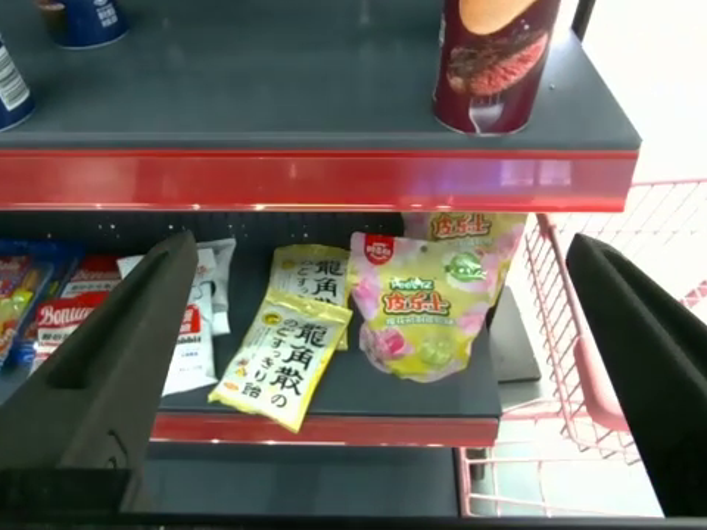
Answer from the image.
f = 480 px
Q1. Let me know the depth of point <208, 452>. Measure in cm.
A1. 93 cm.

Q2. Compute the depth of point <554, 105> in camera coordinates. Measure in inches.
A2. 13 in.

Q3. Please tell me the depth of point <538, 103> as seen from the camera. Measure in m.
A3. 0.34 m.

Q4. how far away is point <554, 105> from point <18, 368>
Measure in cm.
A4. 73 cm.

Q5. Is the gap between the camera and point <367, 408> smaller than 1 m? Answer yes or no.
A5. Yes.

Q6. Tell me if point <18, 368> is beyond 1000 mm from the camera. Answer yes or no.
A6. No.

